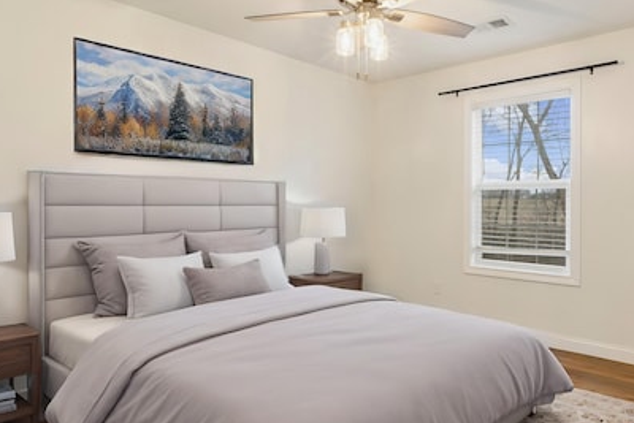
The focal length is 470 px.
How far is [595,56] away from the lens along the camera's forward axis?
3.53 metres

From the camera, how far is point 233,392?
1671mm

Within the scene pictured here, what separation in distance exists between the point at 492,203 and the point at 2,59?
3.87 metres

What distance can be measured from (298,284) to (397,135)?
77.4 inches

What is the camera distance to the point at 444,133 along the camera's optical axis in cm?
454

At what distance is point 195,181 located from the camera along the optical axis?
3.70m

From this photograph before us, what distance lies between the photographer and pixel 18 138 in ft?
9.97

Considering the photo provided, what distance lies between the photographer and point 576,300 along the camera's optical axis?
3675mm

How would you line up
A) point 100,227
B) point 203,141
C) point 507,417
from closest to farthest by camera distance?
point 507,417 < point 100,227 < point 203,141

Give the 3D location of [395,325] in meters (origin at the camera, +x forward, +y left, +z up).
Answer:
(2.42, -0.42, -0.60)

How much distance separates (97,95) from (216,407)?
250 cm

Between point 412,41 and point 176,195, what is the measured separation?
2.27 meters

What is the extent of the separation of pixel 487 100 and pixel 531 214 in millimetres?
1148

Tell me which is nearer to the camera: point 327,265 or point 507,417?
point 507,417

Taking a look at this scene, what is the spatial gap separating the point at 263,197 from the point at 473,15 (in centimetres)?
222

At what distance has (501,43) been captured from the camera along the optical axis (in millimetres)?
3795

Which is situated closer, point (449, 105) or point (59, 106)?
point (59, 106)

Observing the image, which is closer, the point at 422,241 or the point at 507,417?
the point at 507,417

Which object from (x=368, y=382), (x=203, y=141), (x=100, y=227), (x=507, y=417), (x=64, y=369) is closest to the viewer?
(x=368, y=382)

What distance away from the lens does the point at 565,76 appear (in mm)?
3704

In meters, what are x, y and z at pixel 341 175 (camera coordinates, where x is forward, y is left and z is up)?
(4.89, -0.28, 0.38)

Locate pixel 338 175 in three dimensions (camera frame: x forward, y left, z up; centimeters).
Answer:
(485, -25, 38)

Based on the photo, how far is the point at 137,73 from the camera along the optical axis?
349 centimetres
